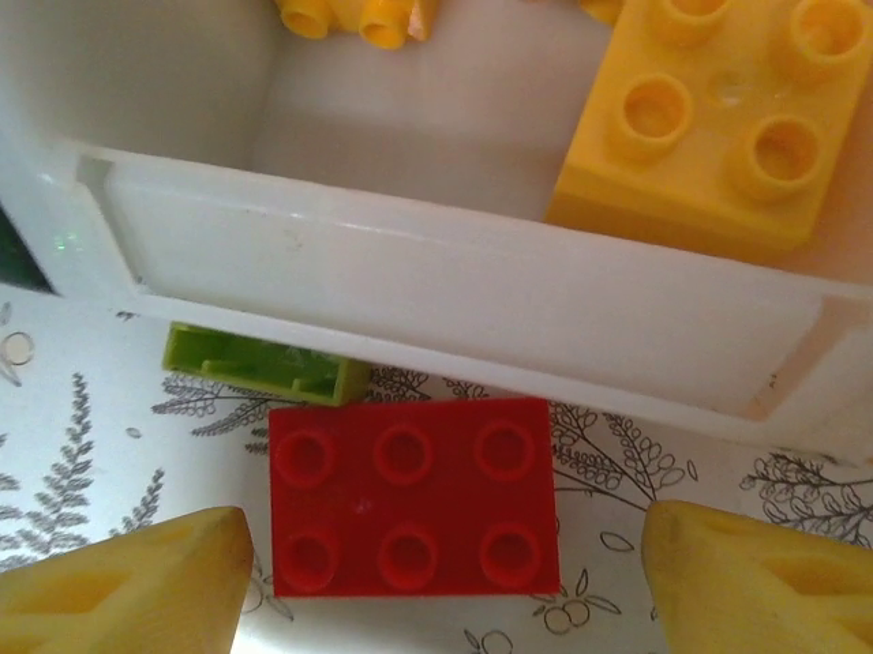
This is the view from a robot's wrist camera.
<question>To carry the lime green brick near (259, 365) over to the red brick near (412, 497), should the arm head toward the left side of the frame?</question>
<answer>No.</answer>
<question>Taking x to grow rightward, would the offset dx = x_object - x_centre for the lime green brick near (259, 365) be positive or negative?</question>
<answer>Negative.</answer>
